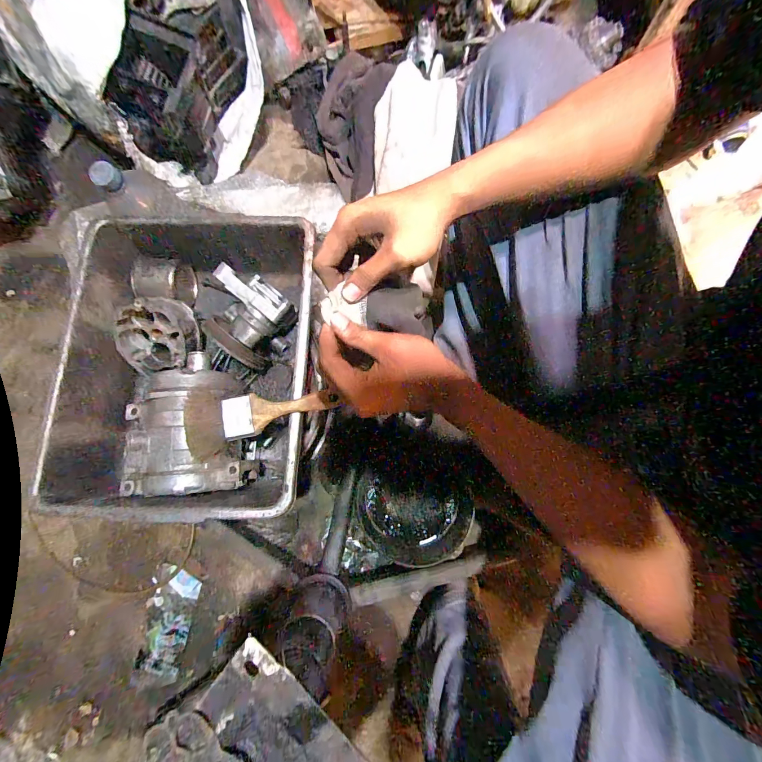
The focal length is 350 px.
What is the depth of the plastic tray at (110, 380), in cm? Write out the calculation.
Edges: (174, 219), (172, 522)
Real span across the line of sight ≈ 42.5 cm
Span in pixels = √((174 - 172)² + (522 - 219)²) = 303 px
Depth = focal length × real span / span in pixels = 350 × 42.5 / 303 = 49.1 cm
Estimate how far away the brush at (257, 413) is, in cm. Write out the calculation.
Edges: (183, 407), (338, 405)
Real span across the line of sight ≈ 18.0 cm
Span in pixels = √((338 - 183)² + (407 - 405)²) = 155 px
Depth = focal length × real span / span in pixels = 350 × 18.0 / 155 = 40.6 cm
